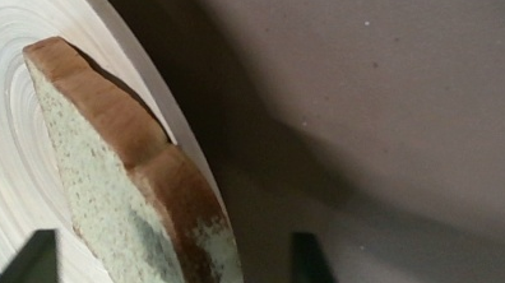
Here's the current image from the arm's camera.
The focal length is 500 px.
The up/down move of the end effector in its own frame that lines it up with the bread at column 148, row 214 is 0.016 m up.
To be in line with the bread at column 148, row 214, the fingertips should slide 0.008 m to the left.
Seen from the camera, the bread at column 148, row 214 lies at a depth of 0.153 m.
